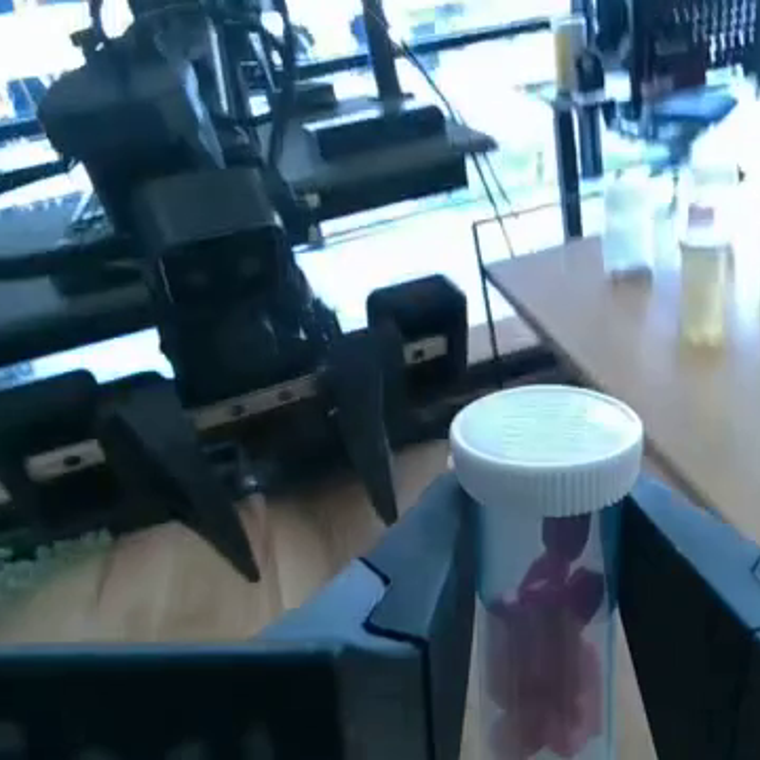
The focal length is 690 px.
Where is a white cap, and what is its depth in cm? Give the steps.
Location: (545, 440)
Edge pixels: (451, 442), (641, 457)
Apparent size = sqrt((641 - 451)^2 + (457 - 442)^2) = 191 px
Actual size ≈ 2.6 cm
Distance from the camera = focal length * actual size / apparent size = 690 * 2.6 / 191 = 9.4 cm
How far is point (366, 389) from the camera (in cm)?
28.8
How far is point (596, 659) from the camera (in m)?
0.10
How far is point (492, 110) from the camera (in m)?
3.57
